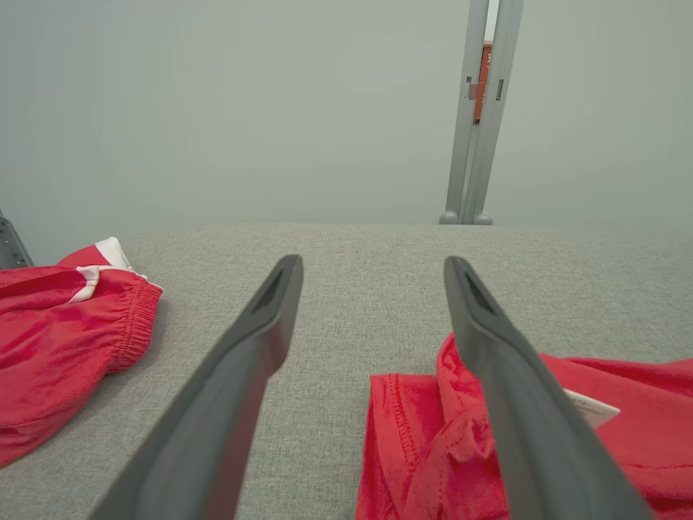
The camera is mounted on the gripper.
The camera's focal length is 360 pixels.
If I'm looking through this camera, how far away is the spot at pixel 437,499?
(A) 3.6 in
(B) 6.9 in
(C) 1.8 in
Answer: B
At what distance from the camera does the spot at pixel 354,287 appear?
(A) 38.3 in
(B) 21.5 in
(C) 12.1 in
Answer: C
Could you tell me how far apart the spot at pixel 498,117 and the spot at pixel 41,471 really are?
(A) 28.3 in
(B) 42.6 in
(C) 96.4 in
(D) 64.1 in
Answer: A
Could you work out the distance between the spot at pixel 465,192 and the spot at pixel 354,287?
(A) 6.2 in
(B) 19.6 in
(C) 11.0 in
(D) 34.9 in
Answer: B
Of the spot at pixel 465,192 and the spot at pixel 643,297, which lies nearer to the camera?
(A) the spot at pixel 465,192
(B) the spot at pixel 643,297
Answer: B
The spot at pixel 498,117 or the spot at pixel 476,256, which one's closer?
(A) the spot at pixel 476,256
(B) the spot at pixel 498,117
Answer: A
